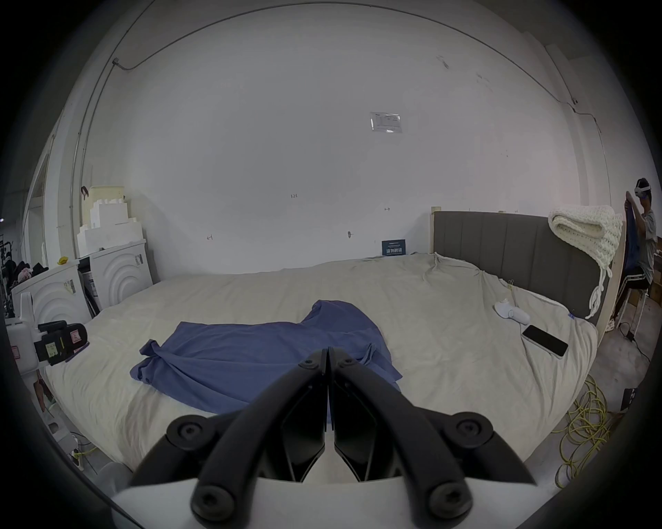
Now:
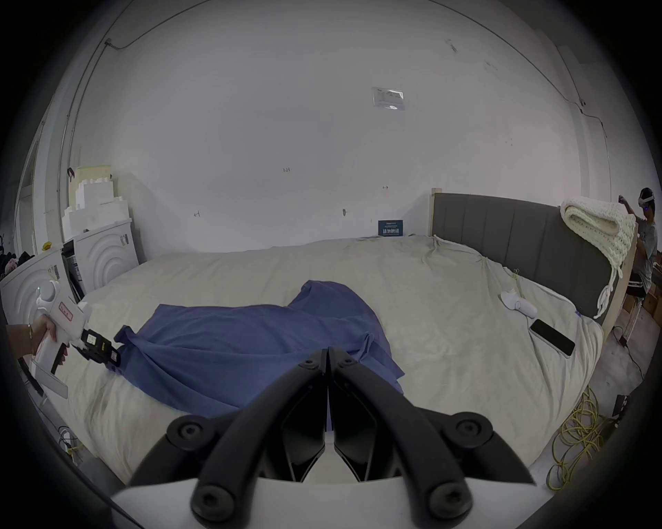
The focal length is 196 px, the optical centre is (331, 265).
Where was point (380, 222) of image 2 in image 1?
[383, 242]
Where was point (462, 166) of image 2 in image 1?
[459, 183]
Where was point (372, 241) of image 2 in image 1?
[376, 261]
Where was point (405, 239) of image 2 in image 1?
[407, 258]
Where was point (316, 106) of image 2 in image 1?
[319, 134]
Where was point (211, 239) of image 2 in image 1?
[223, 261]
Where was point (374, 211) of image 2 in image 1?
[377, 232]
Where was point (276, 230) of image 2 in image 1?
[286, 253]
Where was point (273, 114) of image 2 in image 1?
[279, 143]
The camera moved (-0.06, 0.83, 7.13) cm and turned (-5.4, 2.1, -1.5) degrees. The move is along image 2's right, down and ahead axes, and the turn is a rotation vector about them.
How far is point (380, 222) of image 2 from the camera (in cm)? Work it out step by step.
In image 1: (383, 242)
Lens distortion: small
With the camera's turn undone = (383, 242) rotated by (5.4, -2.1, 1.5) degrees = (377, 225)
Parallax in x = 377 - 380 = -3 px, too small to triangulate
Depth ~ 122.7 cm
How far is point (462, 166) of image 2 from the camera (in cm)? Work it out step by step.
In image 1: (459, 183)
Lens distortion: too large to triangulate
Depth ~ 112.7 cm
